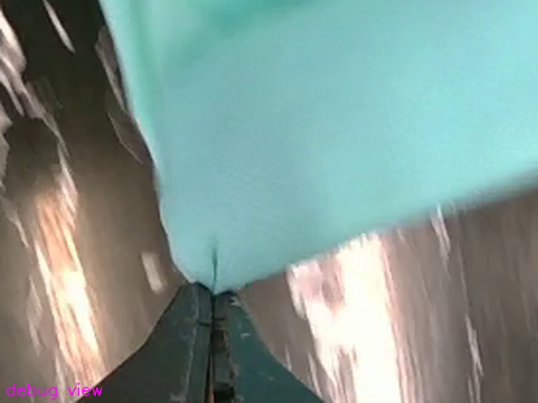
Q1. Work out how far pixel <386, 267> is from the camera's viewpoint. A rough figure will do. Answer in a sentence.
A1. Pixel <386, 267> appears at a camera distance of 280 millimetres.

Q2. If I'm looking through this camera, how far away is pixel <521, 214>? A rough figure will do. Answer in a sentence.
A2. Seen from the camera, pixel <521, 214> lies at a depth of 279 millimetres.

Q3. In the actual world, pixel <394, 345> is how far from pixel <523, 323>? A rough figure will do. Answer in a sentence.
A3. The straight-line distance between pixel <394, 345> and pixel <523, 323> is 49 millimetres.

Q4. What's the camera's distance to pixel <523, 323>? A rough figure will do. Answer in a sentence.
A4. Pixel <523, 323> has a depth from the camera of 284 millimetres.

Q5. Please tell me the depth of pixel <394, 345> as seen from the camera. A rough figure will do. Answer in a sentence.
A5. The distance from the camera to pixel <394, 345> is 283 millimetres.

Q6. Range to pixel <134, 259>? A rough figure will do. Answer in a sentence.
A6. The distance between the lens and pixel <134, 259> is 276 millimetres.

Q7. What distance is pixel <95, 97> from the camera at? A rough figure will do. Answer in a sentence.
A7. Pixel <95, 97> is at a depth of 269 millimetres.

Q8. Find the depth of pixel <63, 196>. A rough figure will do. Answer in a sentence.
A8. Pixel <63, 196> appears at a camera distance of 272 millimetres.

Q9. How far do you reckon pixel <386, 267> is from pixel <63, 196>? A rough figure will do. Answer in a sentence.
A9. Measured point to point, pixel <386, 267> and pixel <63, 196> are 122 millimetres apart.

